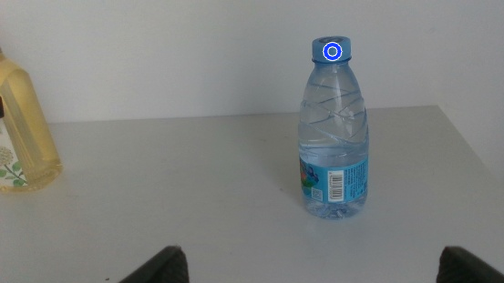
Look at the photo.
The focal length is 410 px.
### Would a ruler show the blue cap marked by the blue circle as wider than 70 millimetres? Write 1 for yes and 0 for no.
0

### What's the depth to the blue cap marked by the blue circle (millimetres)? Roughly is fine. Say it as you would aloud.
three hundred twenty-two millimetres

